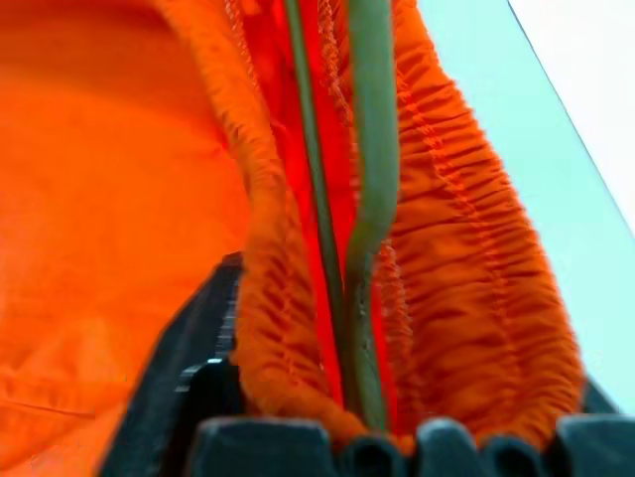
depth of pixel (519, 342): 3 inches
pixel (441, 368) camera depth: 3 inches
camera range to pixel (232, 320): 3 inches
